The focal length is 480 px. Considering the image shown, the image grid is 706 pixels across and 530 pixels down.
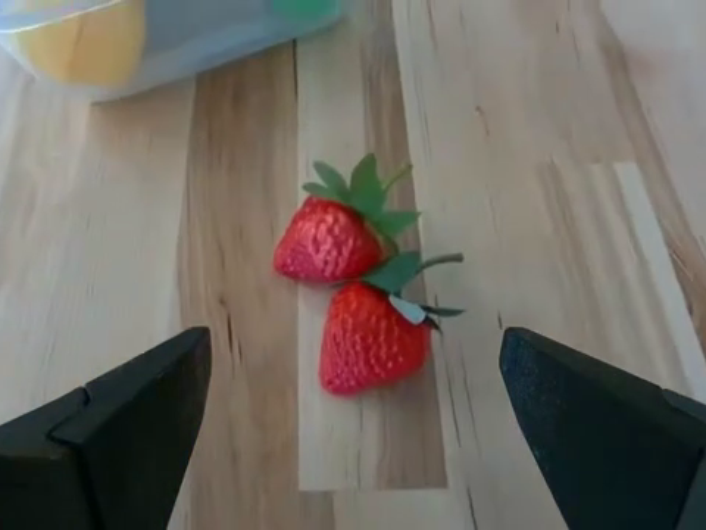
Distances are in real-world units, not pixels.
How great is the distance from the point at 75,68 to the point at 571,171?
0.634 feet

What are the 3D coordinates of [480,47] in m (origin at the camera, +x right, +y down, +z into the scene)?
(0.056, -0.096, 0.214)

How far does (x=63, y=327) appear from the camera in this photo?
6.14 inches

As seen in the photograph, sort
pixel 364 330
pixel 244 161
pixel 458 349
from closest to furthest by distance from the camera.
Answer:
1. pixel 364 330
2. pixel 458 349
3. pixel 244 161

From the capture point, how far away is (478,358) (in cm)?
15.8

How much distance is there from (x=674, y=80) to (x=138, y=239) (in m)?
0.230

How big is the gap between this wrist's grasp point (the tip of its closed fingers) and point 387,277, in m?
0.035

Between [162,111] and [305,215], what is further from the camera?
[162,111]

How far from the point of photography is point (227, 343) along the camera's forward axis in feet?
0.511

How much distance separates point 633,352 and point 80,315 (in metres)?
0.186

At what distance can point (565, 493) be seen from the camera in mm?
87

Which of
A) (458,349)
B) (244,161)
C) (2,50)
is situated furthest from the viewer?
(2,50)

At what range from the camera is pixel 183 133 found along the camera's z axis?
190 millimetres

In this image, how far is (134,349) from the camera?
15.4cm

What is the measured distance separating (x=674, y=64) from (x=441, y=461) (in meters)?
0.197

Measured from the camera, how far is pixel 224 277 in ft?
0.543

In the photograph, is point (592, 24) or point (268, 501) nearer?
point (268, 501)

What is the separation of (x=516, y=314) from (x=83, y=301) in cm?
15.0

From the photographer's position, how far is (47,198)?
0.577 ft

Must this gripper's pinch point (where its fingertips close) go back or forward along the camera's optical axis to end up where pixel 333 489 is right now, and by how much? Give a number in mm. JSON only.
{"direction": "forward", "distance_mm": 30}

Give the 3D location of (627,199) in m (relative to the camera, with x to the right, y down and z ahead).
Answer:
(0.103, -0.025, 0.185)

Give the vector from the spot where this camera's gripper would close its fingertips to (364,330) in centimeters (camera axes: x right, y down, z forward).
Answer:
(-0.1, -0.2, 2.3)

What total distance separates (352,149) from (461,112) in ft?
0.160

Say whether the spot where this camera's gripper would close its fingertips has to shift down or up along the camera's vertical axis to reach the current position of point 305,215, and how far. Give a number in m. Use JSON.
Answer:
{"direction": "up", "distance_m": 0.035}

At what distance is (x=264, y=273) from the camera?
6.57 inches

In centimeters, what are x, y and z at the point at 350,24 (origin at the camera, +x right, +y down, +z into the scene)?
(-0.1, -11.0, 21.8)

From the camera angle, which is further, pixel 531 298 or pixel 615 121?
pixel 615 121
